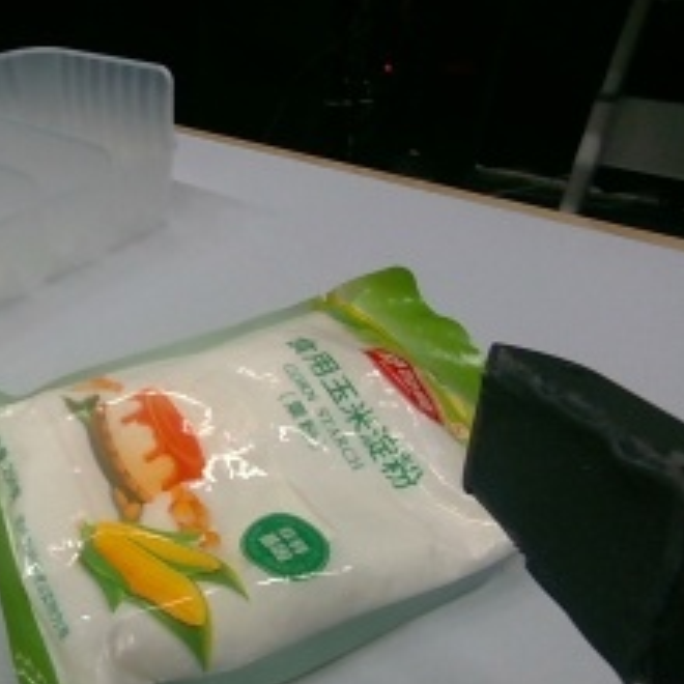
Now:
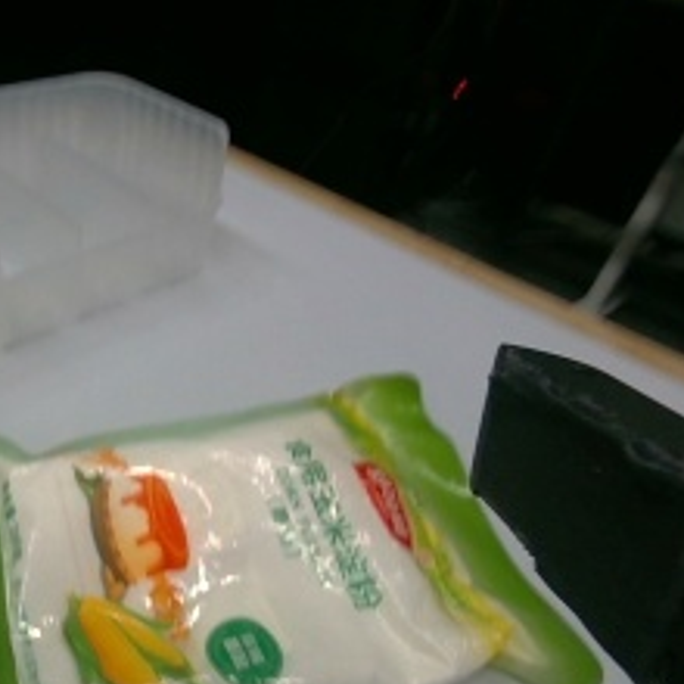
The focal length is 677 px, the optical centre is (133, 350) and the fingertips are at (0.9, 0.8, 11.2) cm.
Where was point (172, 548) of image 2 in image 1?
[185, 459]
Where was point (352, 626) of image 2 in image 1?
[396, 503]
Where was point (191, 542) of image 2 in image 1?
[205, 449]
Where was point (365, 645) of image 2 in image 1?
[414, 519]
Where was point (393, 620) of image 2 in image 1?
[438, 491]
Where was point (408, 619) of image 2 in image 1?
[455, 488]
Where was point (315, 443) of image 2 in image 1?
[318, 337]
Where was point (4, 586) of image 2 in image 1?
[5, 528]
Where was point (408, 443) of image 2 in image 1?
[414, 331]
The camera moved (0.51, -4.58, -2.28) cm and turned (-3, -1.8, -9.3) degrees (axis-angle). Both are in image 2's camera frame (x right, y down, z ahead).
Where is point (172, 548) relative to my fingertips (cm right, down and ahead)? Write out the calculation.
In image 1: (185, 459)
Lens distortion: small
Corrected for the turn = (185, 459) rotated by (3, 1.8, 9.3) degrees = (191, 432)
Shift in y = 432 − 548 = -116 px
Pixels from centre = 432 − 350 = 82 px
Depth = (focal length × move down − pixels from centre × move ahead) ÷ shift = (677 × (-4.58) − 82 × (-2.28)) ÷ (-116) = (-3100.66 − (-186.96)) ÷ (-116) = -2913.7 ÷ (-116) = 25.1 cm
Right of the camera = (x − centre x) × depth ÷ focal length = (172 − 133) × 25.1 ÷ 677 = 1.4 cm
Down from the camera = (y − centre y) × depth ÷ focal length = (548 − 350) × 25.1 ÷ 677 = 7.3 cm
From the fingertips = (right, down, depth) − fingertips = (1.4, 7.3, 25.1) − (0.9, 0.8, 11.2) = (0.5, 6.5, 13.9) cm
Would the fingertips close on that exact spot? no
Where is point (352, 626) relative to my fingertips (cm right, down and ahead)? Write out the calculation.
In image 1: (396, 503)
Lens distortion: small
Corrected for the turn = (396, 503) rotated by (3, 1.8, 9.3) degrees = (392, 510)
Shift in y = 510 − 626 = -116 px
Pixels from centre = 510 − 350 = 160 px
Depth = (focal length × move down − pixels from centre × move ahead) ÷ shift = (677 × (-4.58) − 160 × (-2.28)) ÷ (-116) = (-3100.66 − (-364.8)) ÷ (-116) = -2735.86 ÷ (-116) = 23.6 cm
Right of the camera = (x − centre x) × depth ÷ focal length = (352 − 133) × 23.6 ÷ 677 = 7.6 cm
Down from the camera = (y − centre y) × depth ÷ focal length = (626 − 350) × 23.6 ÷ 677 = 9.6 cm
From the fingertips = (right, down, depth) − fingertips = (7.6, 9.6, 23.6) − (0.9, 0.8, 11.2) = (6.7, 8.8, 12.4) cm
Would the fingertips close on that exact spot? no
